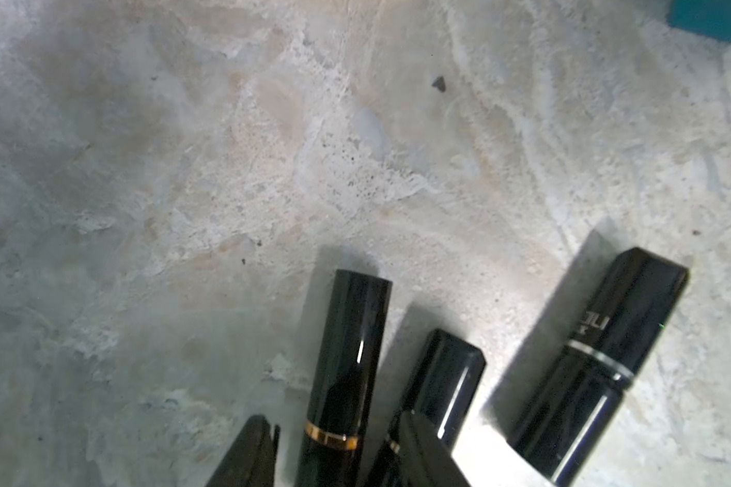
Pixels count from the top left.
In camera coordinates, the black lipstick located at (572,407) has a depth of 0.110 metres.
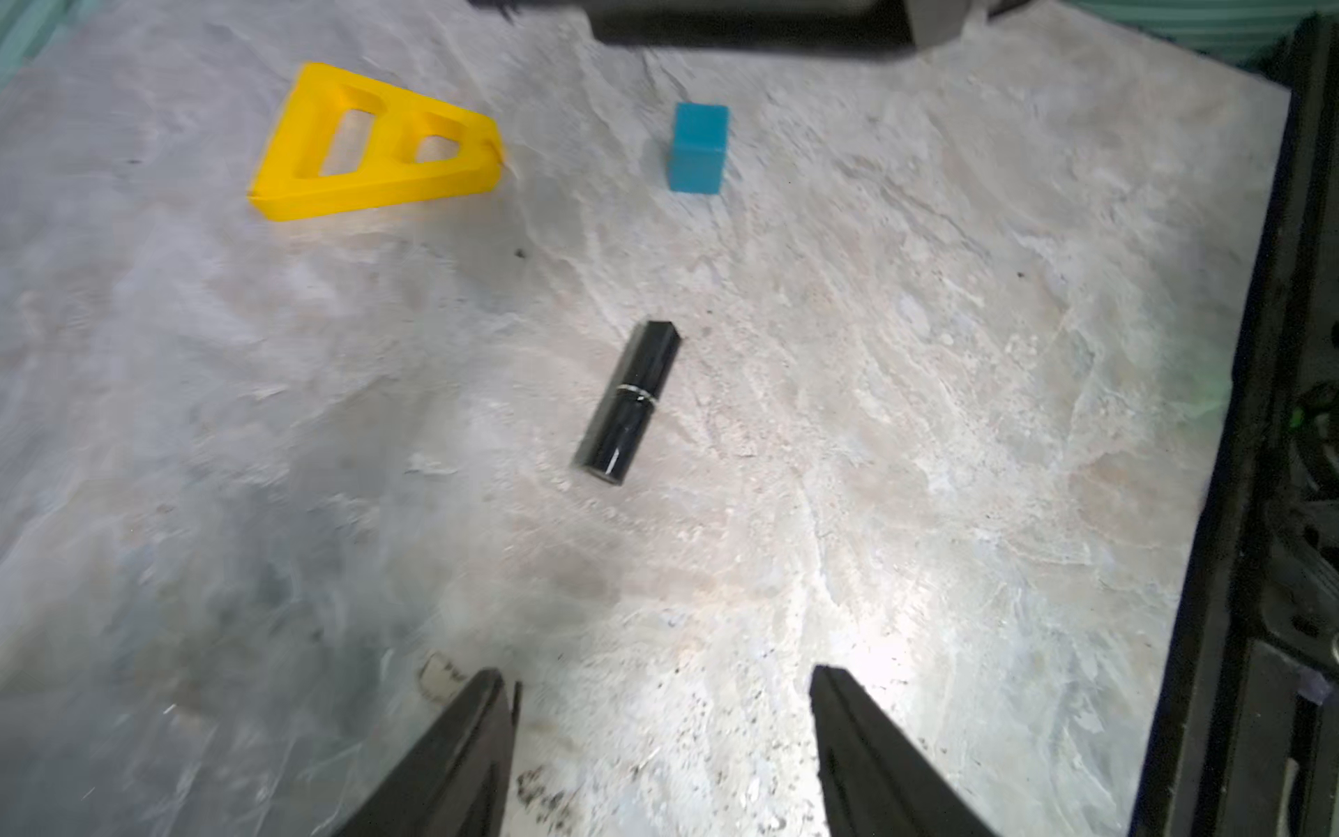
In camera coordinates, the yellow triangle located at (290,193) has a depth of 0.254 metres.
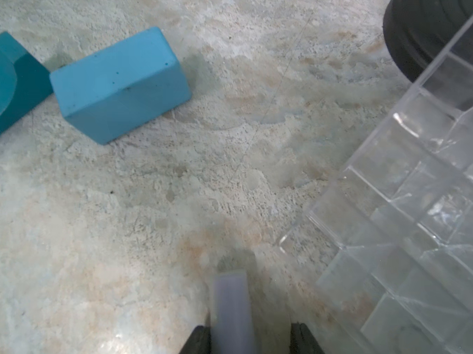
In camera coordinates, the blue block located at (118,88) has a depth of 0.100 metres.
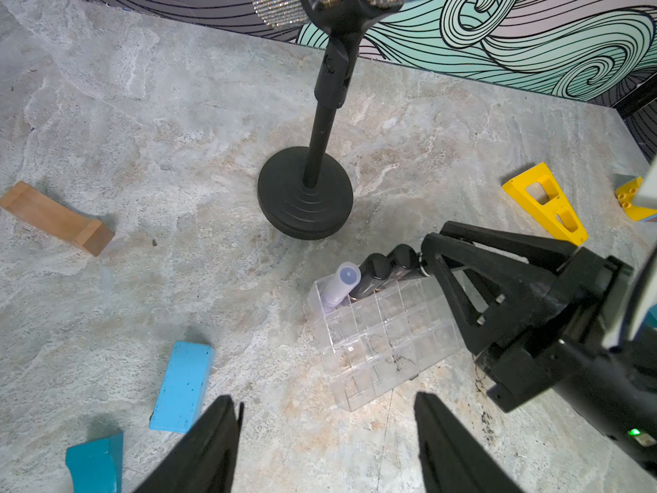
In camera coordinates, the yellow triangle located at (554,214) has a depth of 0.406 metres.
